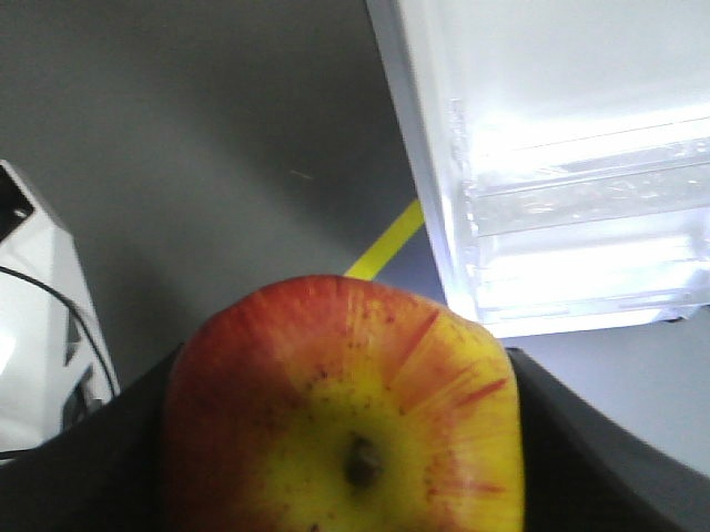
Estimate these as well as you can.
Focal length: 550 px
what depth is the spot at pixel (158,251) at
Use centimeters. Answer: The camera is 140.2 centimeters from the spot at pixel (158,251).
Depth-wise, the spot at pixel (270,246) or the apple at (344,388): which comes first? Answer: the apple at (344,388)
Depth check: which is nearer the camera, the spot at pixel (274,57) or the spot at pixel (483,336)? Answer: The spot at pixel (483,336), I think.
